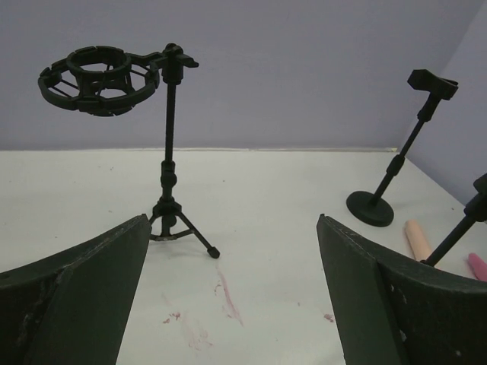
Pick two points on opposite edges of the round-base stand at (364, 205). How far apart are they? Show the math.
Real span: about 10.8 cm
Endpoints: (347, 197), (392, 220)
Apparent span = sqrt((392 - 347)^2 + (220 - 197)^2) = 51 px
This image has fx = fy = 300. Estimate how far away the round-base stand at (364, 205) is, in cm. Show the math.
Depth = focal length * real span / apparent span = 300 * 10.8 / 51 = 63.5 cm
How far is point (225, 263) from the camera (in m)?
0.498
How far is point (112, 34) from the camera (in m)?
0.557
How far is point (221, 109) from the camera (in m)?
0.730
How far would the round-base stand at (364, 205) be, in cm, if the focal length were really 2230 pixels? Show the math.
Depth = focal length * real span / apparent span = 2230 * 10.8 / 51 = 472.2 cm
